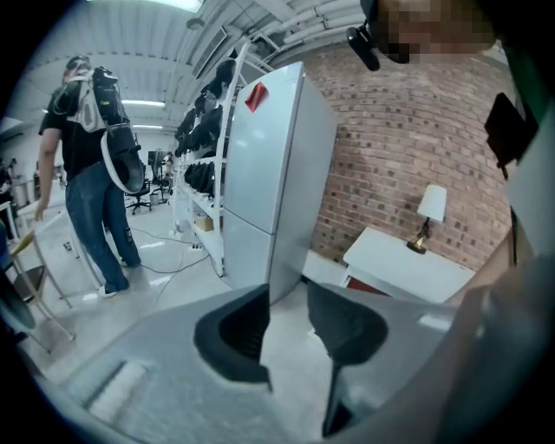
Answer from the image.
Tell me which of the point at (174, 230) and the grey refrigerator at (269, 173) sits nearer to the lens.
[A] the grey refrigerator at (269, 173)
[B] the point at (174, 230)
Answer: A
